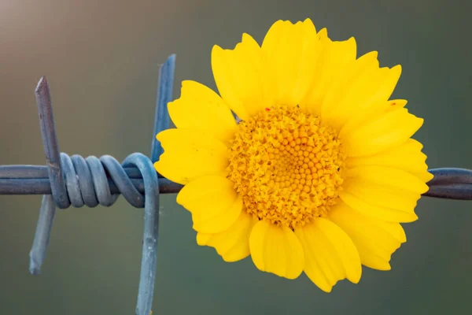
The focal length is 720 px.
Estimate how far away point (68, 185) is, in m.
0.104
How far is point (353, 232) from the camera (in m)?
0.107
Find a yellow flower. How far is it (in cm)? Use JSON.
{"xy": [296, 156], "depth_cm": 11.2}
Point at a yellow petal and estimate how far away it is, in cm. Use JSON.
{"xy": [398, 160], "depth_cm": 10.5}
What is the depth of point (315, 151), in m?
0.110
